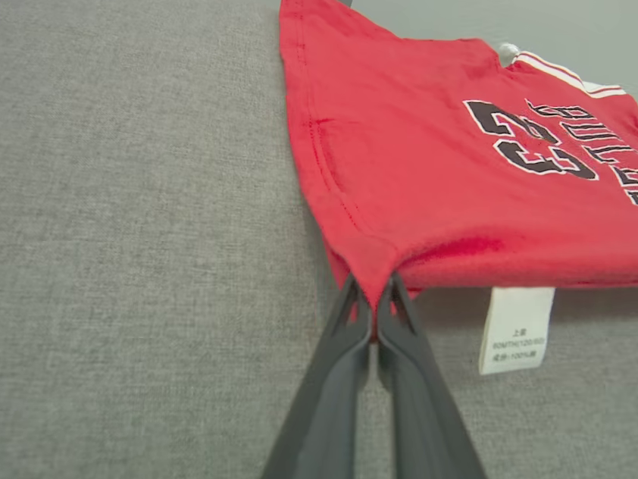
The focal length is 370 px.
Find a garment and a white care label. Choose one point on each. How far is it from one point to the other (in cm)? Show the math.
Garment: pixel (492, 175), depth ≈ 22.7 cm
White care label: pixel (519, 311), depth ≈ 12.7 cm
Gap across the image ≈ 7.3 cm
Depth gap = 22.7 − 12.7 = 10.0 cm
Distance = √(gap across the image² + depth gap²) = √(7.3² + 10.0²) = 12.4 cm
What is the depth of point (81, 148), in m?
0.161
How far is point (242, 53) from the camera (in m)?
0.243
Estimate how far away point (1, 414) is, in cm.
10.5
